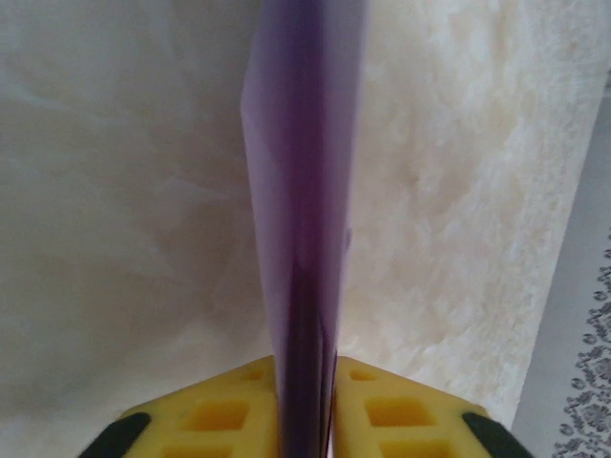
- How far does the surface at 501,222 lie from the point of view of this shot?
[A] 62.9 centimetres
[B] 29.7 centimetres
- [B]
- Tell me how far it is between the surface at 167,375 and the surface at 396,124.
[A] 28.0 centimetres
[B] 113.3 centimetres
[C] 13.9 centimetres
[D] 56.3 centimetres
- [C]
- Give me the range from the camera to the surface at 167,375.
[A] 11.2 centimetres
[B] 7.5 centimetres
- [A]
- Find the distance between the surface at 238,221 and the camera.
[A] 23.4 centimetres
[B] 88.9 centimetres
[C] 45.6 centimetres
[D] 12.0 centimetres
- [D]
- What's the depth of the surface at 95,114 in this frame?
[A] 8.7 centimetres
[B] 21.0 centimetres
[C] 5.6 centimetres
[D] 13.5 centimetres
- [A]
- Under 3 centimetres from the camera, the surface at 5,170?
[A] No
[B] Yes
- [A]
